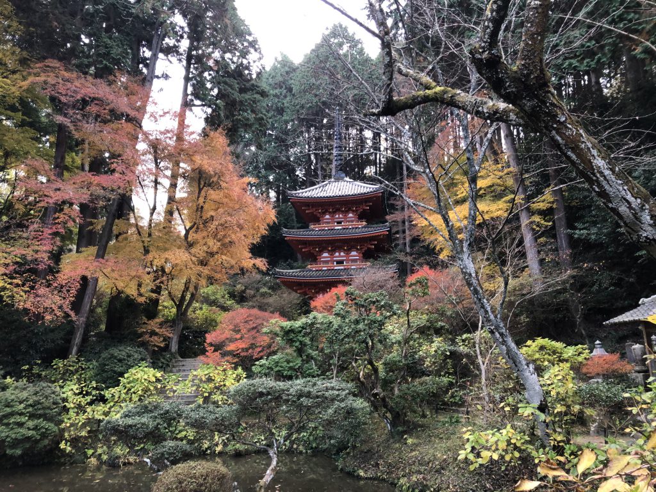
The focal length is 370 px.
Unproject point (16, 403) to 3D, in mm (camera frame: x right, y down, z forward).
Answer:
(-5649, 2862, 6664)

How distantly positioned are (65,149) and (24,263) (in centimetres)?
330

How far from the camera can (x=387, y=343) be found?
704 centimetres

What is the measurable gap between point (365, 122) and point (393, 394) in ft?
16.3

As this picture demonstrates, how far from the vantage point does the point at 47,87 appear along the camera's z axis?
29.5 ft

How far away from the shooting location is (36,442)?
666 centimetres

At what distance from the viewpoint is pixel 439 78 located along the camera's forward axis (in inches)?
158

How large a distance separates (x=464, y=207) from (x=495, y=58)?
9959 millimetres

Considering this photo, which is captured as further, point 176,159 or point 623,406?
point 176,159

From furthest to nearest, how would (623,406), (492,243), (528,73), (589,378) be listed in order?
(589,378)
(623,406)
(492,243)
(528,73)

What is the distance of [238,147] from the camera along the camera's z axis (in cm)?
1645

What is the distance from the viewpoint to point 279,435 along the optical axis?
7387 mm

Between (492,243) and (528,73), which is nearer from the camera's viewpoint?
(528,73)

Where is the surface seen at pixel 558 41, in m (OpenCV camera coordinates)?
(3.15, -2.80, 5.03)

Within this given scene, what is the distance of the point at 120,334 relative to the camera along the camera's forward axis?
1041 centimetres

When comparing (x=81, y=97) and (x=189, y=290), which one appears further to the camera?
(x=189, y=290)

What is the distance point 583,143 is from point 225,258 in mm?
9699

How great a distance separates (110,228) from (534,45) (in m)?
11.0

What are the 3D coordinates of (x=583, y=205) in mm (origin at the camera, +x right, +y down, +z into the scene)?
(7984, -1272, 11500)

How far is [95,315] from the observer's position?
12.8 meters

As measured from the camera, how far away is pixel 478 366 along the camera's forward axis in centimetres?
745

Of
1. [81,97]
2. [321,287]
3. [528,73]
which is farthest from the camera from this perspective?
[321,287]

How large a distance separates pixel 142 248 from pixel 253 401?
22.5 ft
